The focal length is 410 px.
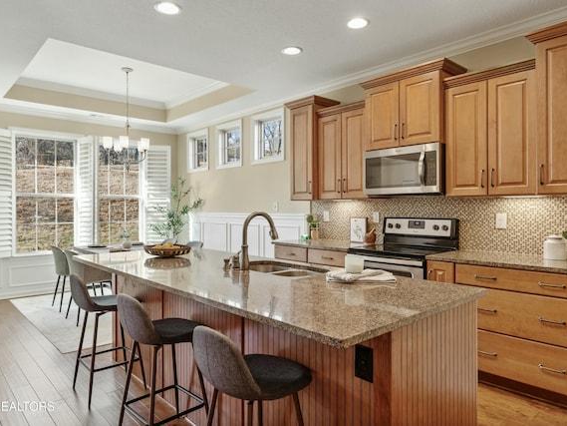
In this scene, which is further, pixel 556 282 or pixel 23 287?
pixel 23 287

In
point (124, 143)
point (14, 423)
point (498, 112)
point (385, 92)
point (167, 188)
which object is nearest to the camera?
point (14, 423)

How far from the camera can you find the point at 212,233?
22.0 feet

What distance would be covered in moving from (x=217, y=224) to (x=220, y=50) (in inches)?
132

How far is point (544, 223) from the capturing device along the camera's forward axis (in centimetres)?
312

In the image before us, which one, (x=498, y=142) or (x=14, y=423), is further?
(x=498, y=142)

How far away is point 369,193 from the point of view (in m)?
3.94

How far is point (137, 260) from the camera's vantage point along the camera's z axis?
303cm

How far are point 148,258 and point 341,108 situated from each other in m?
2.45

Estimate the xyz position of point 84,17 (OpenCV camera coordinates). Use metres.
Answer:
(-1.48, -1.45, 3.05)

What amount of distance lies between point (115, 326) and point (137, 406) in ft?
3.09

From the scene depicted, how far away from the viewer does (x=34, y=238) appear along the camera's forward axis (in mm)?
6124

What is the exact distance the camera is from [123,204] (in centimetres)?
687

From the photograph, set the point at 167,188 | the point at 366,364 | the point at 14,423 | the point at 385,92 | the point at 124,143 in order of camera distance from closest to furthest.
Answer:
the point at 366,364 < the point at 14,423 < the point at 385,92 < the point at 124,143 < the point at 167,188

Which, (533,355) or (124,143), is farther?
(124,143)

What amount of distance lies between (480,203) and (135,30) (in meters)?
3.18

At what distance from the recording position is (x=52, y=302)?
550 centimetres

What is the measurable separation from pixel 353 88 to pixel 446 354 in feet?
11.1

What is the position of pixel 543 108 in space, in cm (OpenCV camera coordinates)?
(178, -72, 281)

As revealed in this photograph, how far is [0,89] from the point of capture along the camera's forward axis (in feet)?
16.3

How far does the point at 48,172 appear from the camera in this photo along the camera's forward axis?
6257 mm

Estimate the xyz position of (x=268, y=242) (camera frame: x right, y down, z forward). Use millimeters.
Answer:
(-202, 401, 5508)

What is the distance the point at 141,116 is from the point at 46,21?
3534 millimetres
